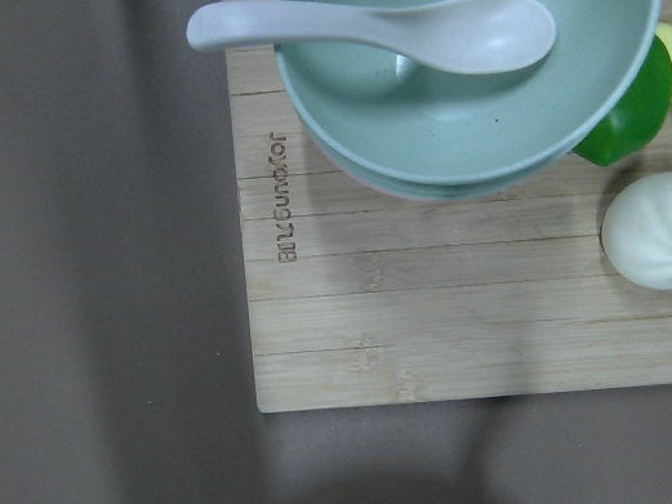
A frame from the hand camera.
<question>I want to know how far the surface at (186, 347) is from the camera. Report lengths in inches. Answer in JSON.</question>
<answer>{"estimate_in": 13.6}</answer>
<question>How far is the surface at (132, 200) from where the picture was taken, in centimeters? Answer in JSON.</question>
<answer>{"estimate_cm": 34.0}</answer>
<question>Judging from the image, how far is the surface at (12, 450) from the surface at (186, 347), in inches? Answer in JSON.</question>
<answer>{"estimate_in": 4.9}</answer>
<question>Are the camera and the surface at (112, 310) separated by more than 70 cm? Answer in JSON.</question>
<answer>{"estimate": false}</answer>
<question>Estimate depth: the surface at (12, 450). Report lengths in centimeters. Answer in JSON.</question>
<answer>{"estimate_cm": 35.0}</answer>
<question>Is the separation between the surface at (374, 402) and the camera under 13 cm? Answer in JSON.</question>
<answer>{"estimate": false}</answer>
